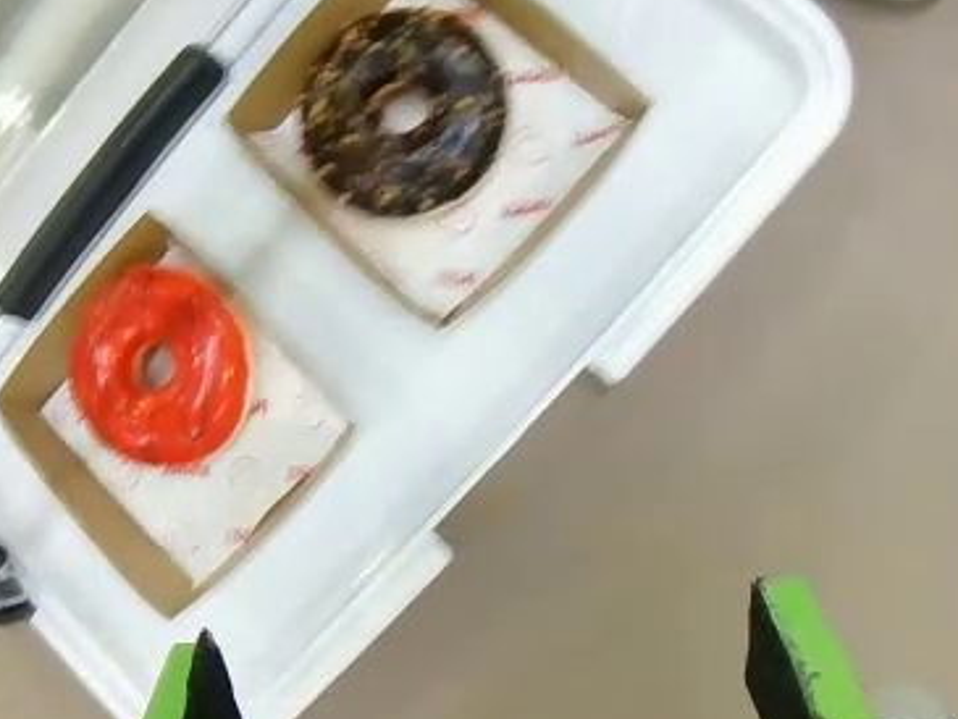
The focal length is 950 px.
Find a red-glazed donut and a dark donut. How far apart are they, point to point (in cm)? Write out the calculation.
Red-glazed donut: pixel (153, 413), depth: about 41.3 cm
Dark donut: pixel (392, 53), depth: about 39.8 cm
Difference across the image: about 18.8 cm
Depth difference = 41.3 - 39.8 = 1.5 cm
Straight-line distance = sqrt(difference across the image^2 + depth difference^2) = sqrt(18.8^2 + 1.5^2) = 18.9 cm
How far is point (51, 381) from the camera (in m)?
0.450
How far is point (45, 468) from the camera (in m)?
0.427
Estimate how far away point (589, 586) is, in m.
0.409
